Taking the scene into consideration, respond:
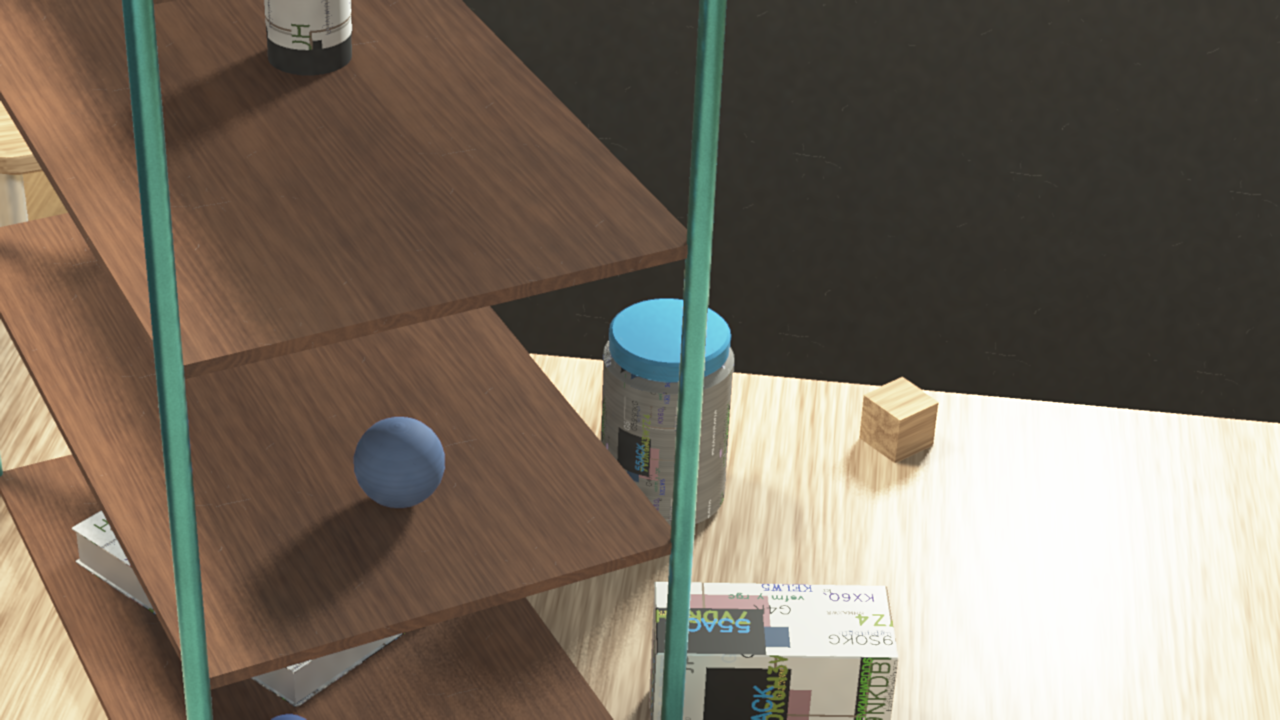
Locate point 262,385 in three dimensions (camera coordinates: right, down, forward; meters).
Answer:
(-0.208, 0.014, 1.362)

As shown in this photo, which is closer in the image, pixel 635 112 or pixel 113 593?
pixel 113 593

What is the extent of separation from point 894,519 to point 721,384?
0.522ft

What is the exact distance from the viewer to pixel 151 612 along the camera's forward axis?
1.473 m

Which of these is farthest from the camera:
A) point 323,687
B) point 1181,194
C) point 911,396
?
point 1181,194

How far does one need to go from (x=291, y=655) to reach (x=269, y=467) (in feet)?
0.494

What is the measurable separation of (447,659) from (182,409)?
41.9 centimetres

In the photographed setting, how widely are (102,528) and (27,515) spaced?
7.7cm

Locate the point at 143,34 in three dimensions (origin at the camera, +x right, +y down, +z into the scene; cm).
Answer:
(-19.4, -12.7, 96.4)

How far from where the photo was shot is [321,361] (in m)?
1.383

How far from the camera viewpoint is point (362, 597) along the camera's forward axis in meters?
1.215

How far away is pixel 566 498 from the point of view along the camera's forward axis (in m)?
1.287

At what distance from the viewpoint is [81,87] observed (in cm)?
126.5

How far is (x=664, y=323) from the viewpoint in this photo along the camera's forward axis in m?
1.530

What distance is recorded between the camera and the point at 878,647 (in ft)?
4.449

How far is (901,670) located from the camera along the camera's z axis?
146.5 cm

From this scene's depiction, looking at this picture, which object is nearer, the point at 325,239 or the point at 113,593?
the point at 325,239
